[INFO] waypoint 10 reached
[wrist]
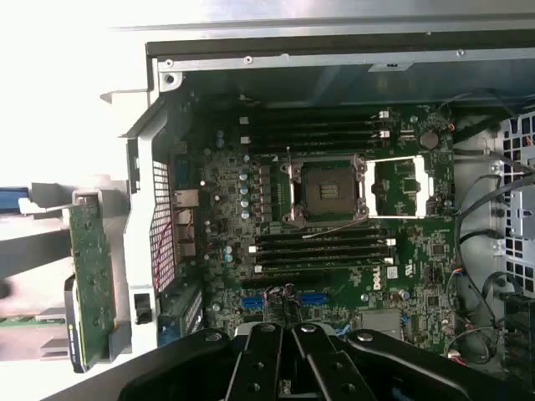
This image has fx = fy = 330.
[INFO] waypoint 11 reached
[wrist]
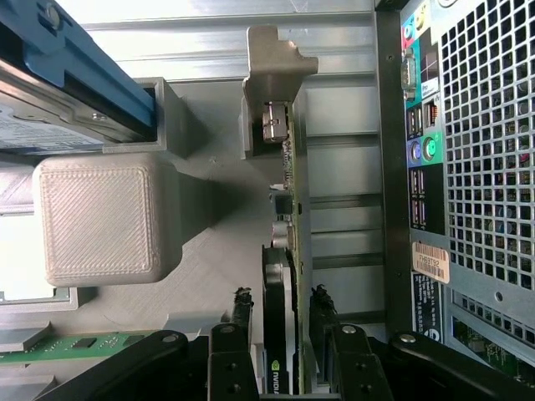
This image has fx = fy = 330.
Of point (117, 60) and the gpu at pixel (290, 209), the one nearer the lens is the gpu at pixel (290, 209).
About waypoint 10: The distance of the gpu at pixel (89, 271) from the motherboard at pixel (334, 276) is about 25.0 cm.
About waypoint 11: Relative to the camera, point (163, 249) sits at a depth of 7.3 cm.
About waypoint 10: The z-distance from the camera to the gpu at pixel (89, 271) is 31.1 cm.
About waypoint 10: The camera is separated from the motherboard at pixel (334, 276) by 36.5 cm.
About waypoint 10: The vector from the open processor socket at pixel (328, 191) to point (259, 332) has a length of 27.0 cm.
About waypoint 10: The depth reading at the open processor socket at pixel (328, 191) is 36.0 cm.
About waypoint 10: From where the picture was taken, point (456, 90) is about 31.7 cm away.
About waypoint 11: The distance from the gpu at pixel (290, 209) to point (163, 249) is 7.0 cm.
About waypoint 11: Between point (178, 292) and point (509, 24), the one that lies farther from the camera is point (178, 292).
